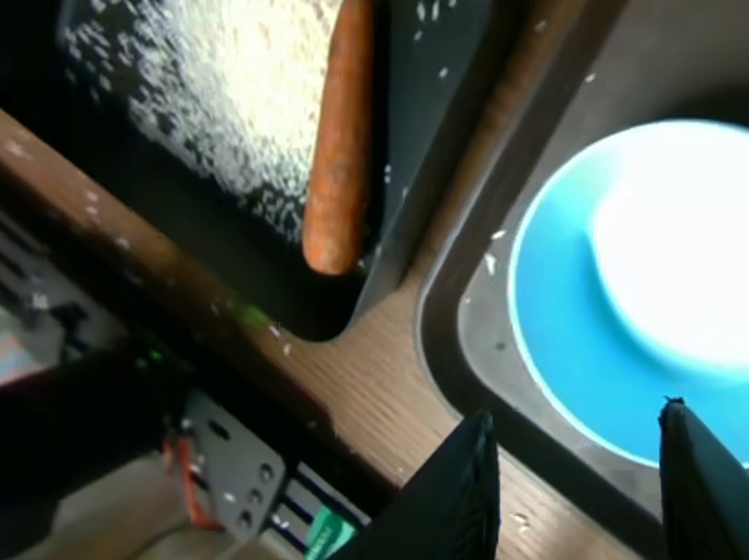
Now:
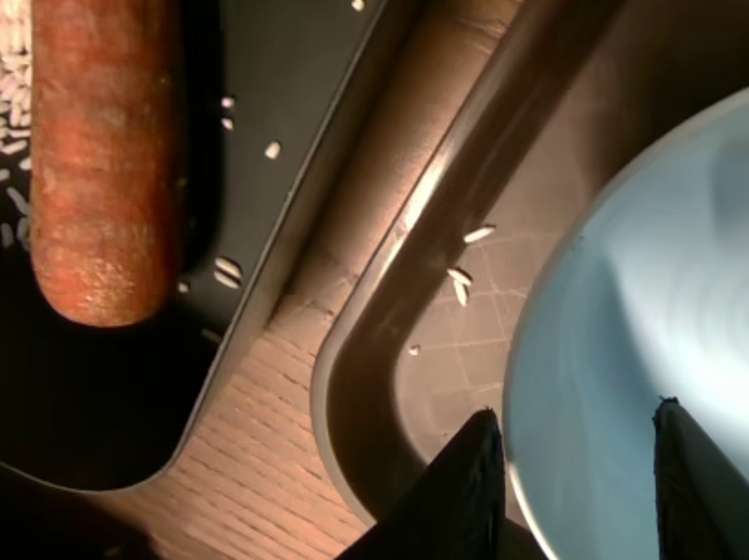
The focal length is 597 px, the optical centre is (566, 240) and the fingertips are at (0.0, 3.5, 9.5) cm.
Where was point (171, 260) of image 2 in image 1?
[356, 244]
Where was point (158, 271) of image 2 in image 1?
[350, 248]
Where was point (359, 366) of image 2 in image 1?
[438, 305]
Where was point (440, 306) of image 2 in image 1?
[480, 274]
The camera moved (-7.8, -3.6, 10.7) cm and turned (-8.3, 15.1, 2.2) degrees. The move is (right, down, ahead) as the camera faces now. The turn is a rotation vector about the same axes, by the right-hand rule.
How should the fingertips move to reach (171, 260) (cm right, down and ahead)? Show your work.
In image 1: (356, 244)
Lens distortion: small
Corrected for the turn = (356, 244) rotated by (8.3, -15.1, -2.2) degrees = (151, 163)
Disparity in y = 163 - 260 = -97 px
Pixels from centre = 163 - 240 = -77 px
Depth = (focal length * move down - pixels from centre * move ahead) / disparity = (597 * (-3.6) - (-77) * 10.7) / (-97) = (-2149.2 - (-823.9)) / (-97) = -1325.3 / (-97) = 13.7 cm
Right of the camera = (x - centre x) * depth / focal length = (171 - 566) * 13.7 / 597 = -9.1 cm
Down from the camera = (y - centre y) * depth / focal length = (260 - 240) * 13.7 / 597 = 0.5 cm
From the fingertips = (right, down, depth) - fingertips = (-9.1, 0.5, 13.7) - (0.0, 3.5, 9.5) = (-9.1, -3.0, 4.2) cm
Between the fingers? no
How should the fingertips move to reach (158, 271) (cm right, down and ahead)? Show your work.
In image 1: (350, 248)
Lens distortion: small
Corrected for the turn = (350, 248) rotated by (8.3, -15.1, -2.2) degrees = (144, 168)
Disparity in y = 168 - 271 = -103 px
Pixels from centre = 168 - 240 = -72 px
Depth = (focal length * move down - pixels from centre * move ahead) / disparity = (597 * (-3.6) - (-72) * 10.7) / (-103) = (-2149.2 - (-770.4)) / (-103) = -1378.8 / (-103) = 13.4 cm
Right of the camera = (x - centre x) * depth / focal length = (158 - 566) * 13.4 / 597 = -9.2 cm
Down from the camera = (y - centre y) * depth / focal length = (271 - 240) * 13.4 / 597 = 0.7 cm
From the fingertips = (right, down, depth) - fingertips = (-9.2, 0.7, 13.4) - (0.0, 3.5, 9.5) = (-9.2, -2.8, 3.9) cm
Between the fingers? no
